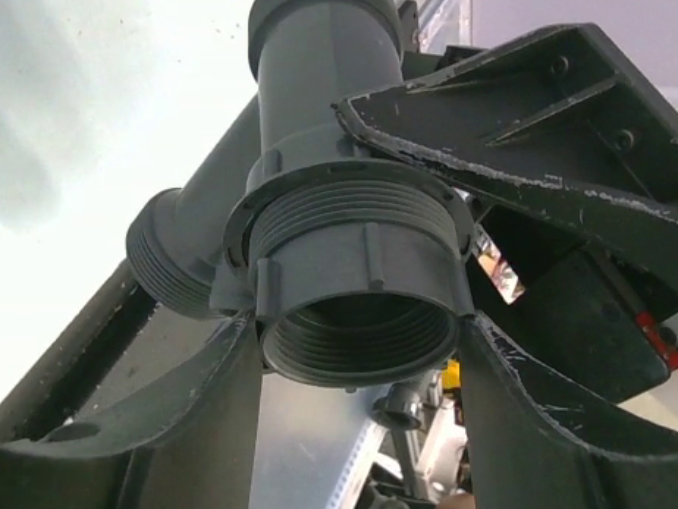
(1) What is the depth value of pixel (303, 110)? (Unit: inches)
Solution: 6.6 in
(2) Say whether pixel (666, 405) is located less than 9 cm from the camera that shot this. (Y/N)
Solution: N
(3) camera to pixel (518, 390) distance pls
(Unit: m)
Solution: 0.090 m
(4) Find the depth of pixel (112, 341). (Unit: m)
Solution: 0.325 m
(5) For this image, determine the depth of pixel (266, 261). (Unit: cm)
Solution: 14.0 cm
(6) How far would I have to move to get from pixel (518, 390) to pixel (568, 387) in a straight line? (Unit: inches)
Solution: 0.4 in
